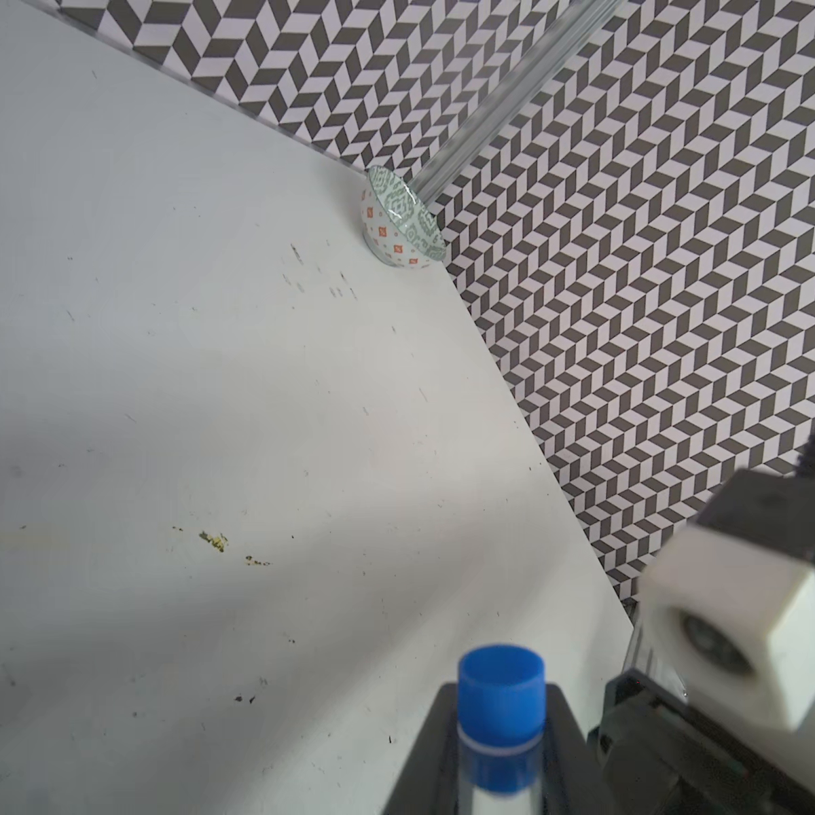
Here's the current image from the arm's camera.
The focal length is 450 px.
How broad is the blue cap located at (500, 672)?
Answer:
It's about 1.5 cm across.
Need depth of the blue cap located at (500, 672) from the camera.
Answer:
The depth is 8.2 cm.
